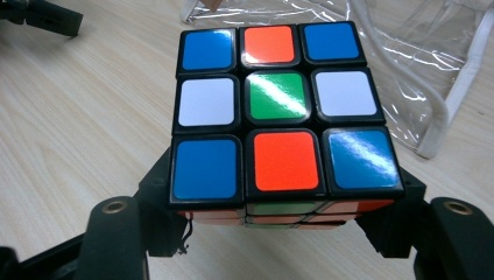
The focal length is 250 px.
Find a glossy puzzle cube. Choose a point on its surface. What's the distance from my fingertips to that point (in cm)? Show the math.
Where the fingertips would meet: at (266, 154), depth ≈ 11.2 cm
Glossy puzzle cube: at (282, 110), depth ≈ 7.3 cm
Forward = object depth − fingertip depth = 7.3 − 11.2 = -3.9 cm
Right of the fingertips ≈ 0.2 cm
Down from the fingertips ≈ -1.5 cm
Straight-line distance = √(forward² + right² + down²) = √((-3.9)² + 0.2² + (-1.5)²) = 4.2 cm
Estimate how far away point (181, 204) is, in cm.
6.3
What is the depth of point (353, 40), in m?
0.081
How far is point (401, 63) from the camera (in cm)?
22.0
